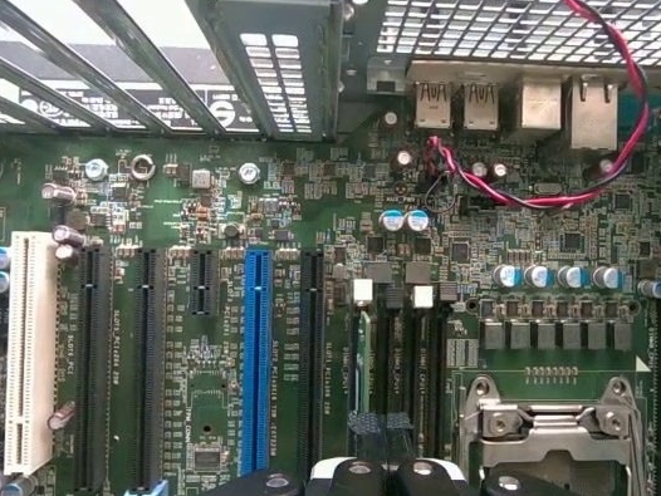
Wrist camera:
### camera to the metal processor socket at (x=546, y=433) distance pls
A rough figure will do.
The distance from the camera to the metal processor socket at (x=546, y=433) is 7 inches.

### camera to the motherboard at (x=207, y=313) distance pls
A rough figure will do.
The distance from the camera to the motherboard at (x=207, y=313) is 7 inches.

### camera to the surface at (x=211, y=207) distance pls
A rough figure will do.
The distance from the camera to the surface at (x=211, y=207) is 8 inches.

